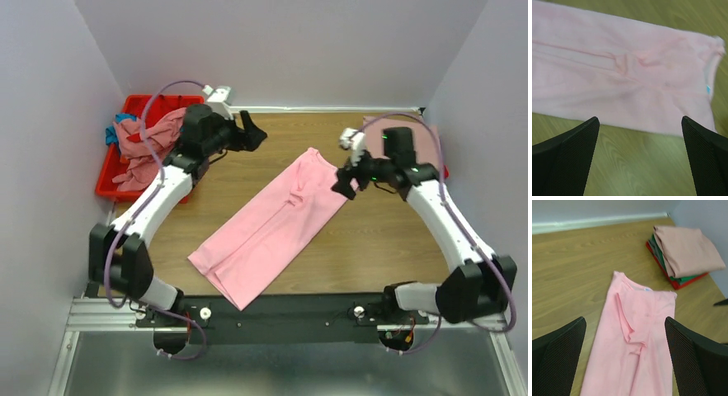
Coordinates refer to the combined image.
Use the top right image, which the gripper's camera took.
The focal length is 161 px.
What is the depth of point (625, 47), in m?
0.34
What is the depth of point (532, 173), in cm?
6.4
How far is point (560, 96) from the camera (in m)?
0.33
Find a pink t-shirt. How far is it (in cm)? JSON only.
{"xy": [616, 82], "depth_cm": 33.5}
